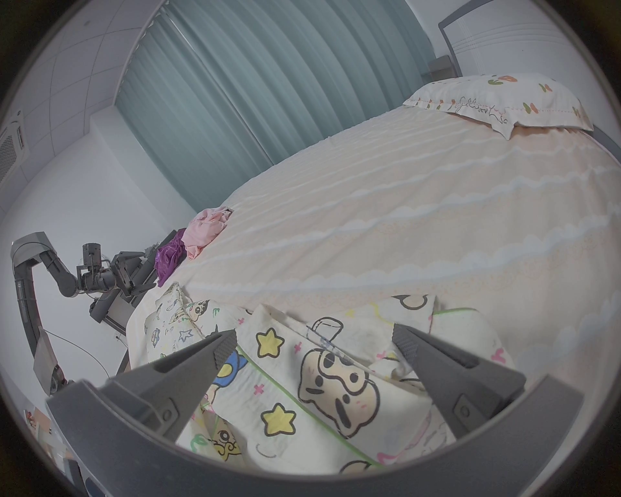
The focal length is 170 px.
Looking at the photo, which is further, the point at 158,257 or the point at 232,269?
the point at 158,257

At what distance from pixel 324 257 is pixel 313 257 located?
1.6 cm

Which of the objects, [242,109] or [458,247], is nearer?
[458,247]

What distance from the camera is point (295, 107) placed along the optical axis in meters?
1.12

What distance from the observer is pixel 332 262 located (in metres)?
0.17

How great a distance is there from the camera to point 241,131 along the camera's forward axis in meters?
1.33

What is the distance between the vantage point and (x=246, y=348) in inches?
4.45

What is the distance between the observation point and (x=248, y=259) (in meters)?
0.28

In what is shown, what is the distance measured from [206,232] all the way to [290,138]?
1224mm

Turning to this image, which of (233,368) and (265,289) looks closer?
(233,368)

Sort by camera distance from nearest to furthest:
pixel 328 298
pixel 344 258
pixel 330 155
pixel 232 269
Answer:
1. pixel 328 298
2. pixel 344 258
3. pixel 232 269
4. pixel 330 155

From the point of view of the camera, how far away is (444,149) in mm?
208

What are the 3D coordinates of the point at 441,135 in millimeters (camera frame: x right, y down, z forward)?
(270, -233, 246)

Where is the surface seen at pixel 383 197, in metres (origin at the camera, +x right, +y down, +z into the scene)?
(0.097, -0.069, 0.206)

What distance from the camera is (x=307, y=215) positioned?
10.99 inches

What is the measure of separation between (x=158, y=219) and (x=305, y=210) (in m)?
2.66

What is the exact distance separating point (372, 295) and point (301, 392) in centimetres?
8.6

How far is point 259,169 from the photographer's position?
5.259 ft

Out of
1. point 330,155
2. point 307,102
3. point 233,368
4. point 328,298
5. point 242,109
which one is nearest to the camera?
point 233,368

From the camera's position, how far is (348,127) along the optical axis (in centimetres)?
115.3

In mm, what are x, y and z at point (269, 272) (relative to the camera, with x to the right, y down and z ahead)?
(-55, 32, 221)

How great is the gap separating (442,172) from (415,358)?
0.23 meters

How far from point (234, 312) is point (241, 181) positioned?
6.316 ft
